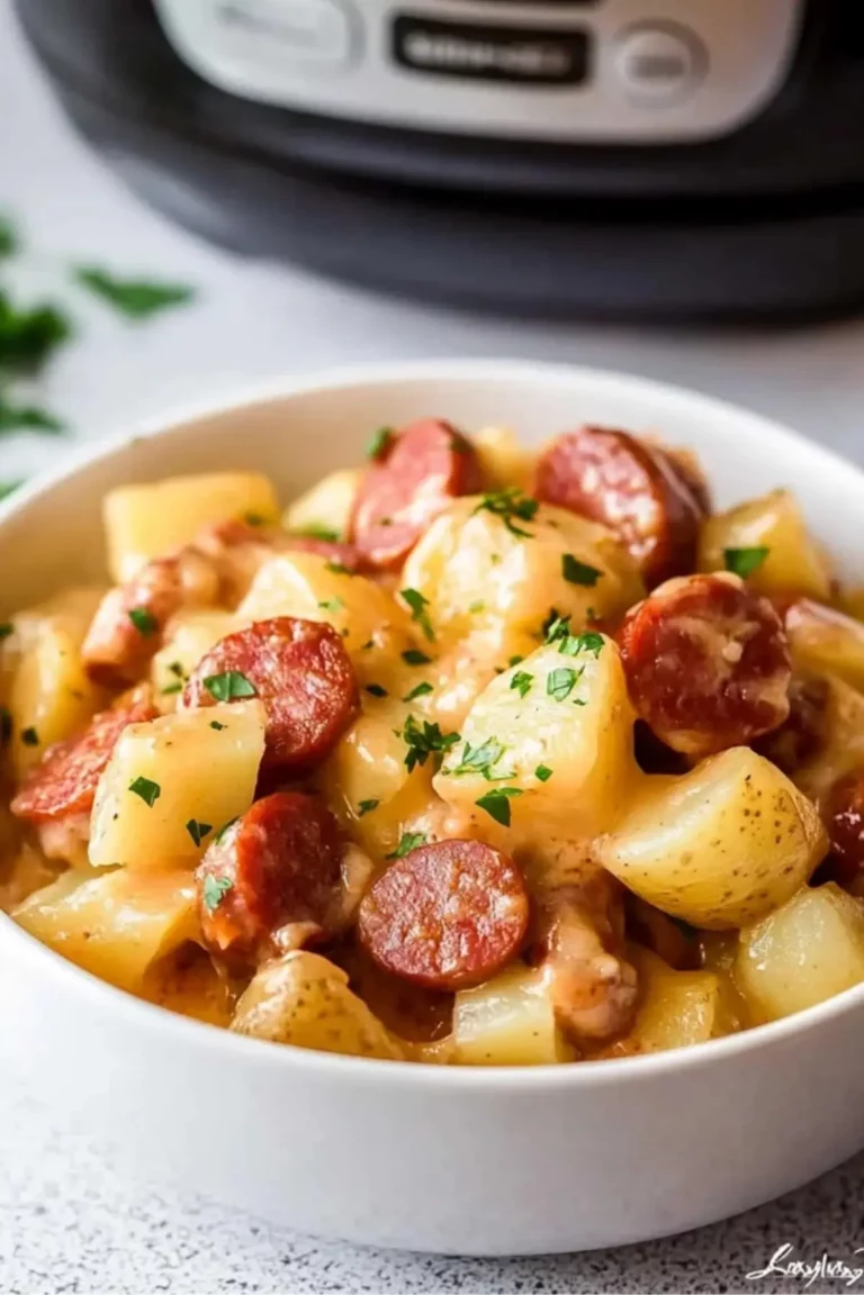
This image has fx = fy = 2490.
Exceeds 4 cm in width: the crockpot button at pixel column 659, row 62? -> No.
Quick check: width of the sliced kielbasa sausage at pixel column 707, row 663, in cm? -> 2.6 cm.
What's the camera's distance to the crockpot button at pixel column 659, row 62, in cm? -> 51.3 cm.
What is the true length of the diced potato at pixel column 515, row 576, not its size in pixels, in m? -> 0.039 m.
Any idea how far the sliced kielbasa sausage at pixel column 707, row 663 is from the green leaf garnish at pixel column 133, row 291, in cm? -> 25.5 cm.
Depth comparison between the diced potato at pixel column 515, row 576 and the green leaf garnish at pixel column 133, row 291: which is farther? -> The green leaf garnish.
